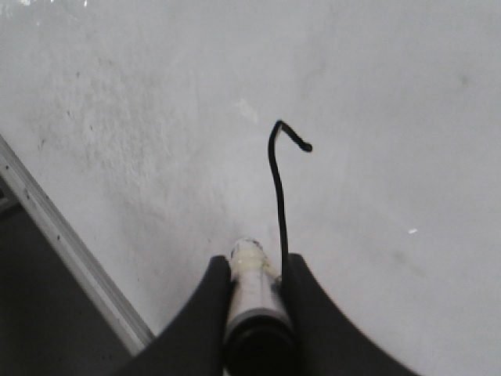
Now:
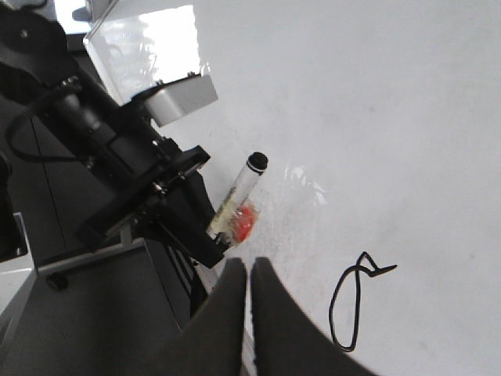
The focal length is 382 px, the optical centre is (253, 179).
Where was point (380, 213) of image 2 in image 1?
[296, 47]
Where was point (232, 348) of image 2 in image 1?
on the gripper
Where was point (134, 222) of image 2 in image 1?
moved
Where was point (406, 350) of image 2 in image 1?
[372, 268]
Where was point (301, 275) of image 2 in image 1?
[187, 185]
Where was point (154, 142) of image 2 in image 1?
out of view
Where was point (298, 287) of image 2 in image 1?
[186, 206]
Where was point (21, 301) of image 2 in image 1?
out of view
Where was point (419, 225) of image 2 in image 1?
[366, 49]
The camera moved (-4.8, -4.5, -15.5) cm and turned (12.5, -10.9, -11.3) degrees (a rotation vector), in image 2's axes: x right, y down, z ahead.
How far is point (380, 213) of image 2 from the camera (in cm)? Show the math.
Same point in image 1: (296, 47)
Lens distortion: small
With the camera's turn undone = (296, 47) rotated by (-12.5, 10.9, 11.3) degrees = (385, 149)
Disparity in y = 149 − 213 = -64 px
Pixels from centre = 149 − 179 = -30 px
Depth = (focal length × move down − pixels from centre × move ahead) ÷ disparity = (382 × (-4.5) − (-30) × (-15.5)) ÷ (-64) = (-1719 − 465) ÷ (-64) = -2184 ÷ (-64) = 34.1 cm
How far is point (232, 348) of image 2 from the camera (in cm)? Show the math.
Same point in image 1: it moves with the camera, so can't triangulate
Depth ≈ 8.0 cm
